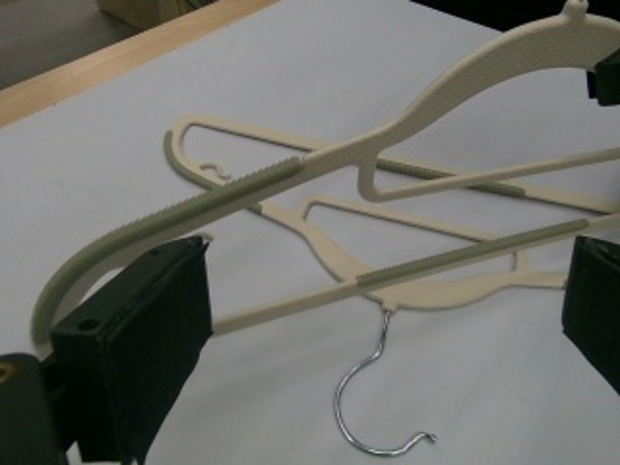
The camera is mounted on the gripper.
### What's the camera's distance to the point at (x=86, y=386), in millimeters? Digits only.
65

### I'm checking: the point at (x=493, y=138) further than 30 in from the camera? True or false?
False

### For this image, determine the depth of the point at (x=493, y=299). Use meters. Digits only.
0.244

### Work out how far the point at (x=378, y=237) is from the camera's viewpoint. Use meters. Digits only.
0.278

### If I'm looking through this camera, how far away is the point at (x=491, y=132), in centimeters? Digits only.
34.6

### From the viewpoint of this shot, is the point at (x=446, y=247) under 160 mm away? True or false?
False

